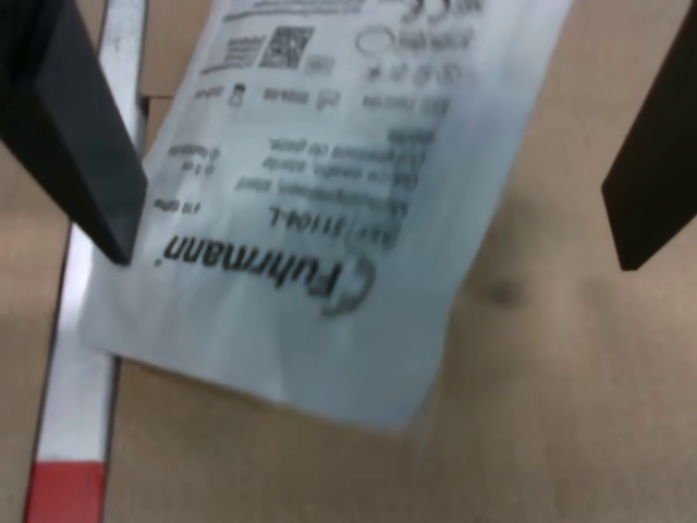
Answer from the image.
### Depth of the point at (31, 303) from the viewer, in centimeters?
The estimated depth of the point at (31, 303) from the camera is 12.2 cm.

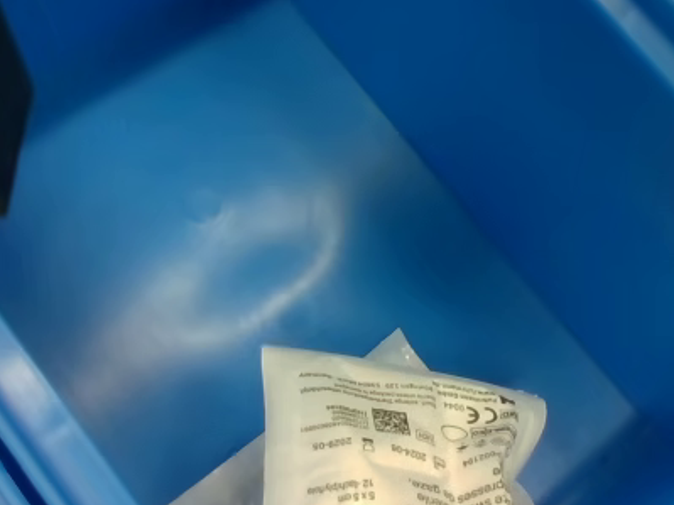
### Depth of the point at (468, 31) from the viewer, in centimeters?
The estimated depth of the point at (468, 31) from the camera is 26.2 cm.

